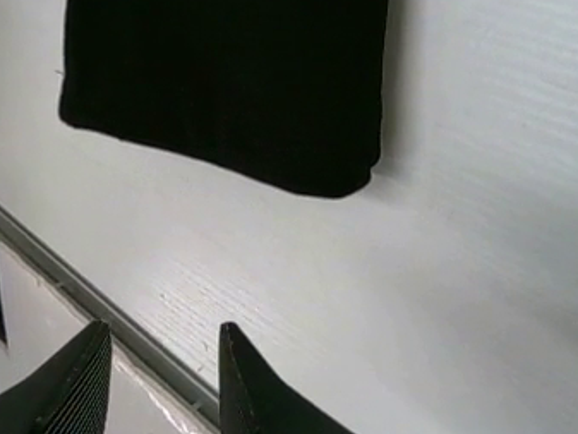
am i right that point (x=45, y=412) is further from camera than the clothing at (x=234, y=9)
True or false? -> False.
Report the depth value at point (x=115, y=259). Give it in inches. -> 15.6 inches.
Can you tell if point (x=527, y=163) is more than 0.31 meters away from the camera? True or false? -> False.
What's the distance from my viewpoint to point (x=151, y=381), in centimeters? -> 40.7 centimeters.
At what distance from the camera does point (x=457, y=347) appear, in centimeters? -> 25.2 centimeters.
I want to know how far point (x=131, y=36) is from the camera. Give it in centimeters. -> 29.0 centimeters.
